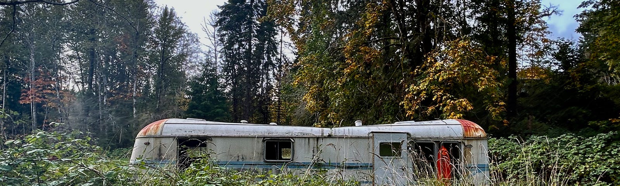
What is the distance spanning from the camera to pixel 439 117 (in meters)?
12.2

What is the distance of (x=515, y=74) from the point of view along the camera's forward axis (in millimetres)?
17703

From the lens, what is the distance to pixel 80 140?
4.87 m

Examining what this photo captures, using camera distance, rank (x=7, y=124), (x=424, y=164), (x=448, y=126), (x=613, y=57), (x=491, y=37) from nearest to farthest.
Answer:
(x=424, y=164), (x=448, y=126), (x=613, y=57), (x=491, y=37), (x=7, y=124)

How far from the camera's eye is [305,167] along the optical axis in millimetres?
8680

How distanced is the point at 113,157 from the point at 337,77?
9338 millimetres

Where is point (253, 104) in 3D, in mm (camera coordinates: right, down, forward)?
(-3431, 714, 25812)

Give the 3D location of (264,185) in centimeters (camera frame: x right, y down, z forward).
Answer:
(-48, 97, 449)

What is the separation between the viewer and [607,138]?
11.0 m

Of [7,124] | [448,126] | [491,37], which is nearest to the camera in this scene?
[448,126]

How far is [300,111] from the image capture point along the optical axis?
17938mm

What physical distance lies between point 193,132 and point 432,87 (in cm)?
638

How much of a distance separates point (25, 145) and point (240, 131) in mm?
4885

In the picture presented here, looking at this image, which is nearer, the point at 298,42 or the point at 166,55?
the point at 298,42

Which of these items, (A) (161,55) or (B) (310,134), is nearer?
(B) (310,134)

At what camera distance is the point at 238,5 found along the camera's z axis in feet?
90.5

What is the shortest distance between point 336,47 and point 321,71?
116 centimetres

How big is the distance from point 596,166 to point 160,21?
87.9 ft

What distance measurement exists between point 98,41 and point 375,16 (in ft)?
71.0

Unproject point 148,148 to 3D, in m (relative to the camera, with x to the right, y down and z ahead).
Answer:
(-3.40, 1.16, 8.98)

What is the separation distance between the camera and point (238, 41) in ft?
89.8

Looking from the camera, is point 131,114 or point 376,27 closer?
point 376,27

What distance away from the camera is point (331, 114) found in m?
13.6
